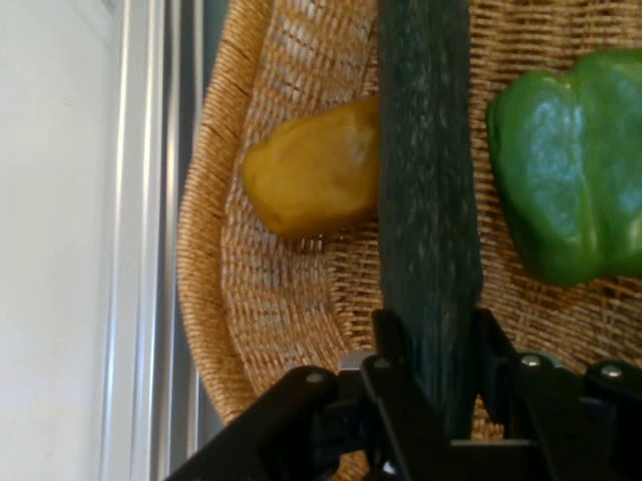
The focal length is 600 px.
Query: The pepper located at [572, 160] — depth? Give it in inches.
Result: 8.4
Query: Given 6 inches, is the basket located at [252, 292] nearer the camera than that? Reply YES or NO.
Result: NO
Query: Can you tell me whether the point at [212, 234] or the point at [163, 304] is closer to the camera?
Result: point at [212, 234]
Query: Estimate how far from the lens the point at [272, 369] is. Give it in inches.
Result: 11.8
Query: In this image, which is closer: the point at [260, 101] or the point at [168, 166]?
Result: point at [260, 101]
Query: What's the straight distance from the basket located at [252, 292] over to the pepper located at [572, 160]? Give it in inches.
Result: 6.7
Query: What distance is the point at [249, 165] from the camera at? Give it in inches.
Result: 11.6
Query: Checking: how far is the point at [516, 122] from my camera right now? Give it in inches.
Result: 8.8
